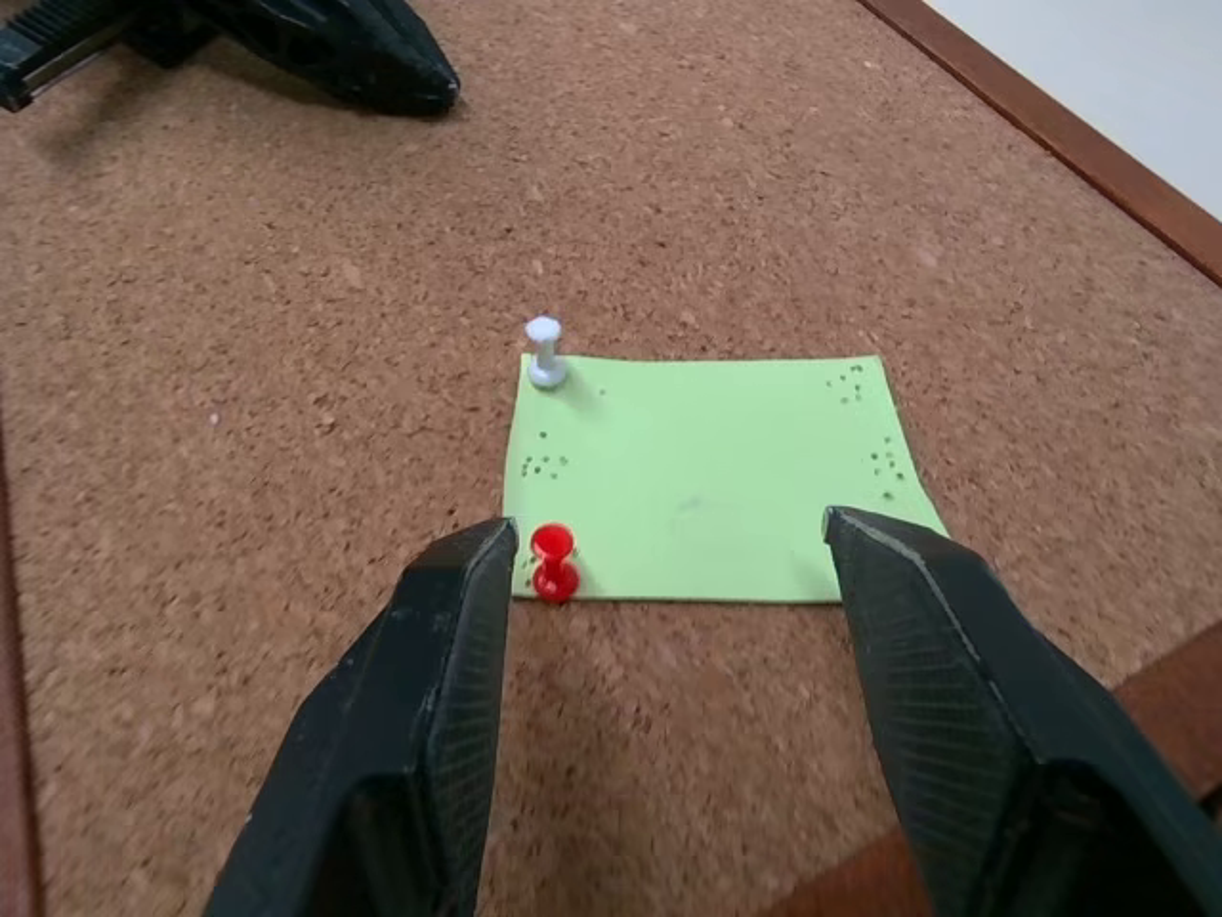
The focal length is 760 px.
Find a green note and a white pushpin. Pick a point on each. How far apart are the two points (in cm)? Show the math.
Green note: pixel (690, 476), depth ≈ 14.3 cm
White pushpin: pixel (548, 367), depth ≈ 14.7 cm
Gap across the image ≈ 3.4 cm
Depth gap = 14.7 - 14.3 = 0.4 cm
Straight-line distance = sqrt(gap across the image^2 + depth gap^2) = sqrt(3.4^2 + 0.4^2) = 3.4 cm
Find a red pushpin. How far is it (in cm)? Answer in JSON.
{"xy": [558, 581], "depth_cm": 12.6}
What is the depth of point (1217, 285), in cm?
18.3
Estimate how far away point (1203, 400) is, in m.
0.16
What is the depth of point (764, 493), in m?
0.14
